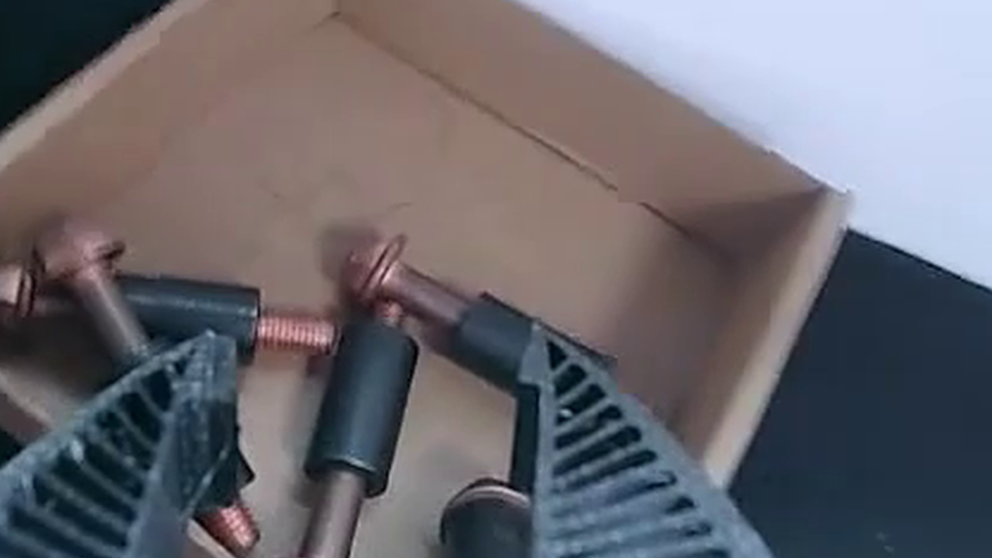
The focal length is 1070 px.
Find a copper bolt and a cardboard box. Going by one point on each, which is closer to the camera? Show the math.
Copper bolt: pixel (377, 275), depth: about 24.9 cm
Cardboard box: pixel (337, 82), depth: about 30.0 cm
Compare the depths: 24.9 < 30.0
Closer to the camera: copper bolt
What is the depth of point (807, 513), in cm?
24.8
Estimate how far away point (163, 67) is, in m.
0.254
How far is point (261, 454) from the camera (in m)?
0.238
